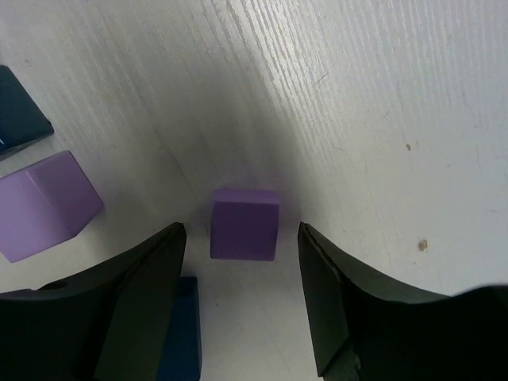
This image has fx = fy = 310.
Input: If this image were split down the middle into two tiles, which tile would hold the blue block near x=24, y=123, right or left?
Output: Left
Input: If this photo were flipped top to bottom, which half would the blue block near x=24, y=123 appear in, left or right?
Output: Left
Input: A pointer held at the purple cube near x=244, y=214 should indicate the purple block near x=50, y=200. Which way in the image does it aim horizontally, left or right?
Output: Left
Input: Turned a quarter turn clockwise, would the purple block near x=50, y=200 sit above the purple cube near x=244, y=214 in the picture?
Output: Yes
